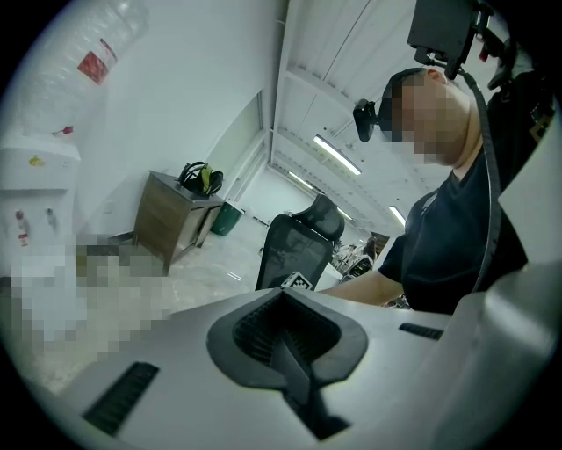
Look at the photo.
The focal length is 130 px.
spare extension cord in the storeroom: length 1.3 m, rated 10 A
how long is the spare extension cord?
1.3 m
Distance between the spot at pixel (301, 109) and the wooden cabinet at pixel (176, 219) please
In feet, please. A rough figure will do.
9 ft.
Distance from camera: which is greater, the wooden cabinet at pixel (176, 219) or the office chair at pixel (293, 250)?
The wooden cabinet.
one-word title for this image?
Workspace
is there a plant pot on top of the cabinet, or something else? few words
No plant pot, a dark strappy item
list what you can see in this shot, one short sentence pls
A water dispenser with a bottle on top, a small cabinet with a dark item on it, a green bin, a mesh office chair, ceiling lights and a person in a dark shirt and cap.
